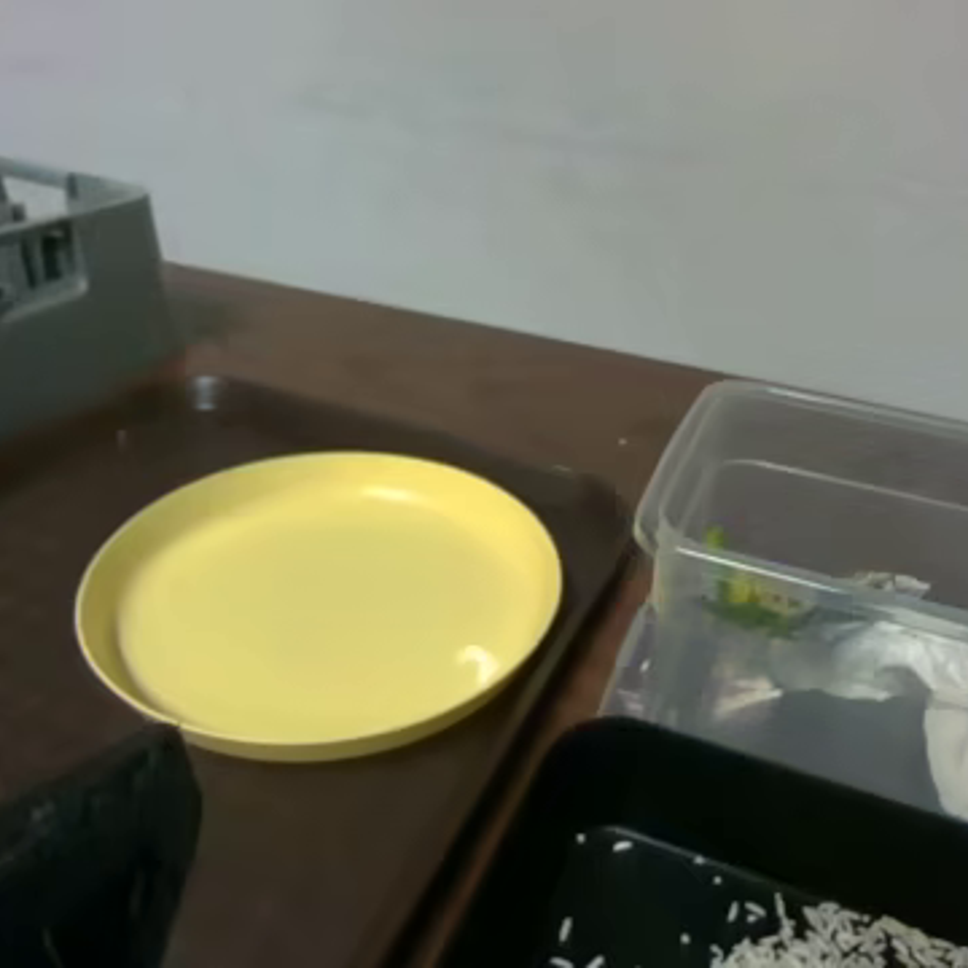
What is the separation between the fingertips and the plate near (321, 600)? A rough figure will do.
12 in.
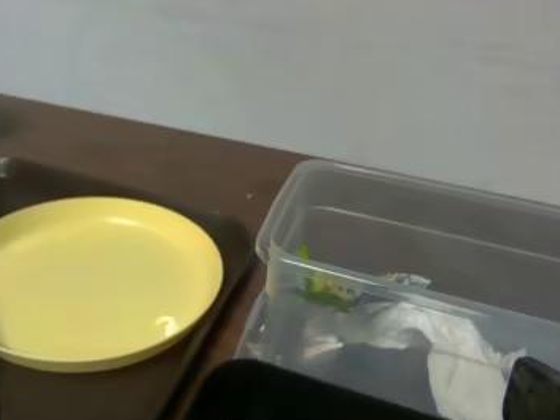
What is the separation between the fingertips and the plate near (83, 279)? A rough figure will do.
12 in.
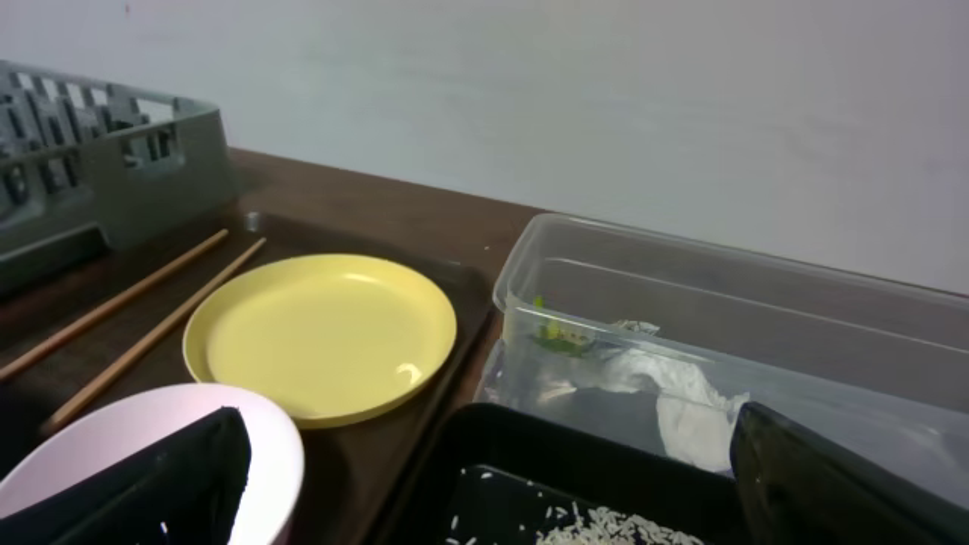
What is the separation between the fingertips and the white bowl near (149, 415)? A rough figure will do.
9 in.
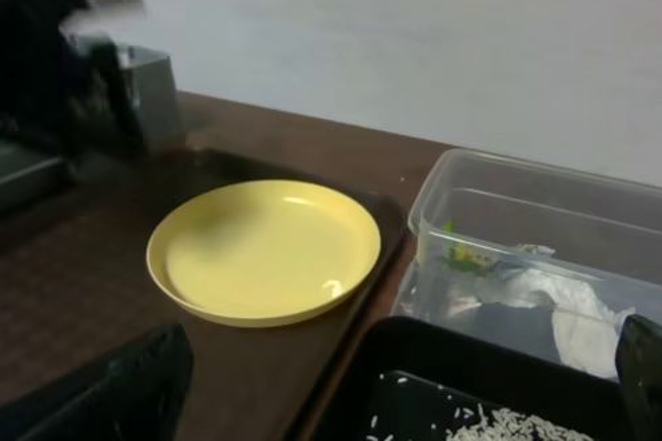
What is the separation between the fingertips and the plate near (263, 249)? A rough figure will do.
12 in.
